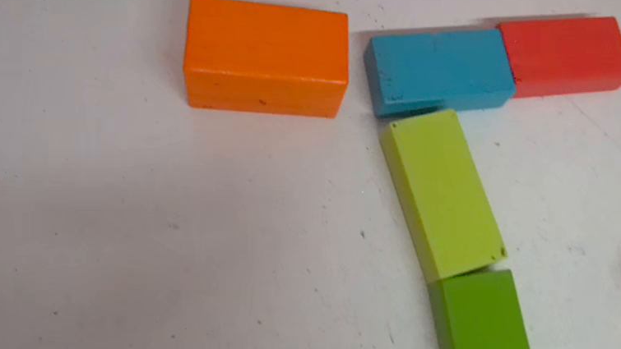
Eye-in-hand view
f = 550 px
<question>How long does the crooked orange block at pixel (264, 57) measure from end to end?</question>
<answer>About 5.8 centimetres.</answer>
